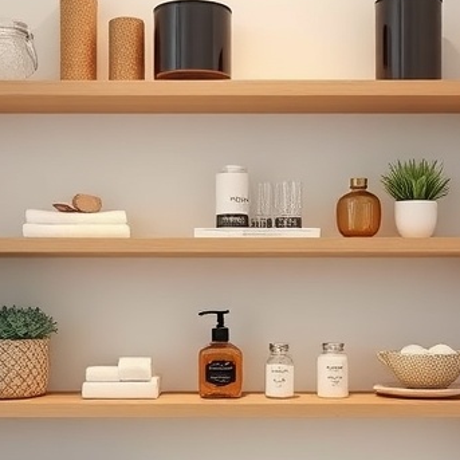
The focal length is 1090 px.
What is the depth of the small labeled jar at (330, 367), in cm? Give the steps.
Endpoints: (332, 342), (332, 399)
Actual size ≈ 10.9 cm
Size in the image = 399 - 342 = 57 px
Depth = focal length · actual size / size in the image = 1090 · 10.9 / 57 = 208.4 cm
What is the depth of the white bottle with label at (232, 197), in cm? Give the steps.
Endpoints: (232, 165), (232, 228)
Actual size ≈ 12.1 cm
Size in the image = 228 - 165 = 63 px
Depth = focal length · actual size / size in the image = 1090 · 12.1 / 63 = 209.3 cm
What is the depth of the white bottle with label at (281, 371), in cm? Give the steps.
Endpoints: (280, 343), (279, 399)
Actual size ≈ 10.7 cm
Size in the image = √((280 - 279)² + (399 - 343)²) = 56 px
Depth = focal length · actual size / size in the image = 1090 · 10.7 / 56 = 208.3 cm
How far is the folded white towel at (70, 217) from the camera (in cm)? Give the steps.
Endpoints: (25, 216), (127, 218)
Actual size ≈ 19.2 cm
Size in the image = √((127 - 25)² + (218 - 216)²) = 102 px
Depth = focal length · actual size / size in the image = 1090 · 19.2 / 102 = 205.2 cm
